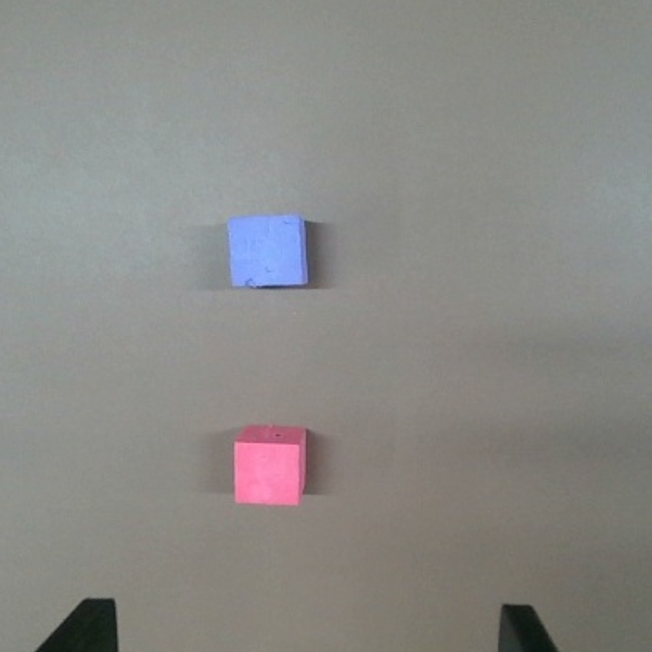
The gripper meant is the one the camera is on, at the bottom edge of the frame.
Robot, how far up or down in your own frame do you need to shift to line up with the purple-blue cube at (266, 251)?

Up 152 mm.

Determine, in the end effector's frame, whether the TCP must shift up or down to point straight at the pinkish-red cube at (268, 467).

Down.

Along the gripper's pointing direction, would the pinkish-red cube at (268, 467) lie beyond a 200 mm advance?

Yes.

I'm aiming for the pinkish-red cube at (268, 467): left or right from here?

Left.

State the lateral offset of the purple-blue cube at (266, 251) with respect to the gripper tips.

Left 62 mm.

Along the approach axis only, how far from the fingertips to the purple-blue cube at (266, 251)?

~407 mm.

